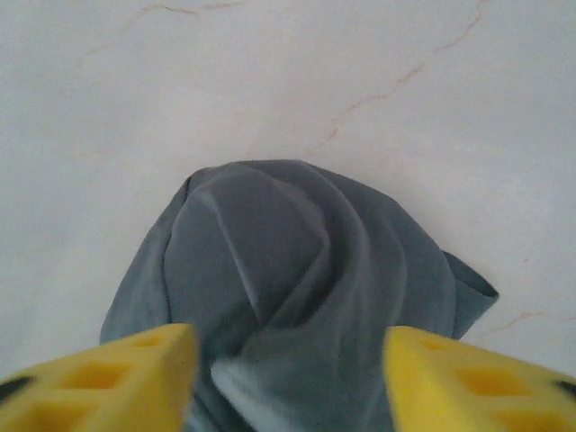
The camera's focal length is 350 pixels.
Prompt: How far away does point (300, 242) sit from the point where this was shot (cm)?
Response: It's 13.6 cm away.

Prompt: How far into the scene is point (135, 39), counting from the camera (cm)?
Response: Maybe 24.5 cm.

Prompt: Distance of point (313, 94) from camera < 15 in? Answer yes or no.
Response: Yes

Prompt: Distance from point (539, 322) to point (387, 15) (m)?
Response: I get 0.211 m.

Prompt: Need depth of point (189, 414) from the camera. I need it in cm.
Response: It's roughly 13.6 cm from the lens.

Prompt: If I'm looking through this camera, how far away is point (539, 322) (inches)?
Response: Close to 8.4 in.

